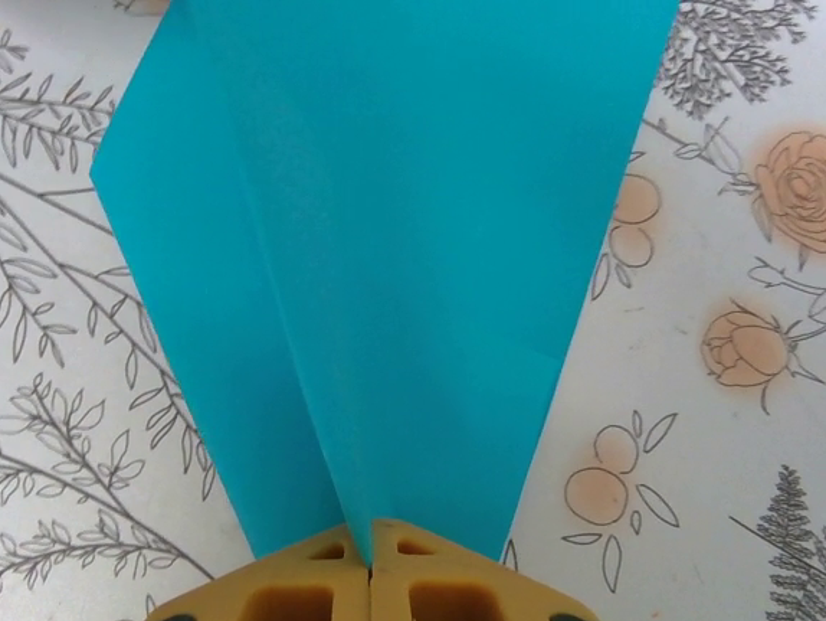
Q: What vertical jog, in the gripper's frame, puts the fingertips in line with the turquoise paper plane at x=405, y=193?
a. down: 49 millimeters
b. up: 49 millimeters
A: b.
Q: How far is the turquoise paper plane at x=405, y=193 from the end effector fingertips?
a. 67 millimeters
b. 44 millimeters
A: a.
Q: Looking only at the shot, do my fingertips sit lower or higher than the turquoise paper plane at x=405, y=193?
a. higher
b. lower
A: b.
